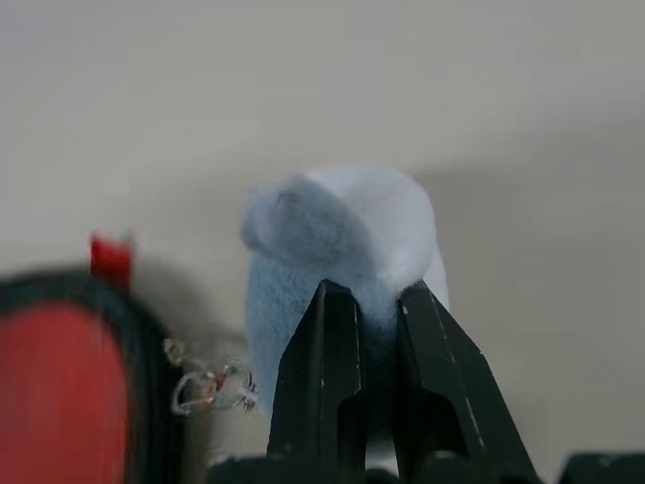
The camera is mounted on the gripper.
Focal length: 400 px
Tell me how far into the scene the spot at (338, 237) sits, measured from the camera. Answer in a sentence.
The camera is 2.9 inches from the spot at (338, 237).
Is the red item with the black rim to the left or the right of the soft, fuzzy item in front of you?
Left
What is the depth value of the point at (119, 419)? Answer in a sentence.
It's about 5.9 inches away.
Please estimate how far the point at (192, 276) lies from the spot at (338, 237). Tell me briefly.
roughly 5.1 inches
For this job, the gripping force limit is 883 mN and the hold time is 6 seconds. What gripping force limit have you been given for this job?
The gripping force limit is 883 mN.
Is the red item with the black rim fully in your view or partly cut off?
Partly cut off
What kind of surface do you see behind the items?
It is a plain, pale grey surface.
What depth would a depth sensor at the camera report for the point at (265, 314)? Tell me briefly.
Roughly 3.7 inches.
